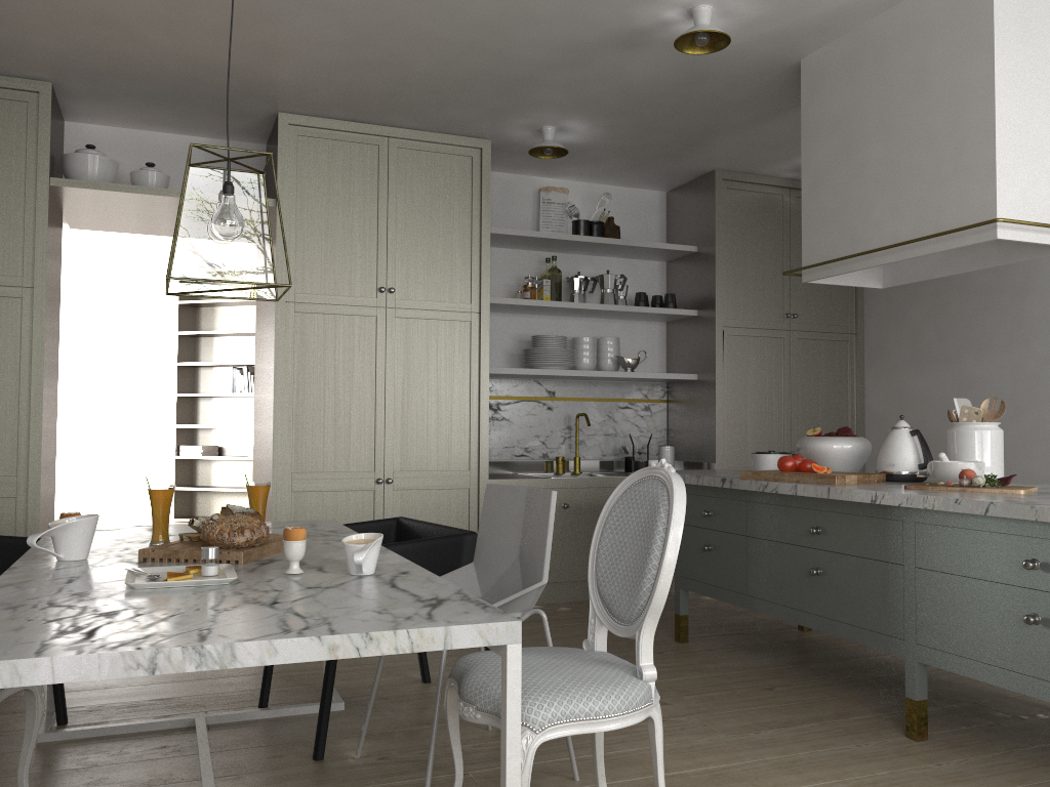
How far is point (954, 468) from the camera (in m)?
2.931
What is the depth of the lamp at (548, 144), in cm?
444.8
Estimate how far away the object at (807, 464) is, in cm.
322.6
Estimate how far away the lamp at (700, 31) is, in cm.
318.2
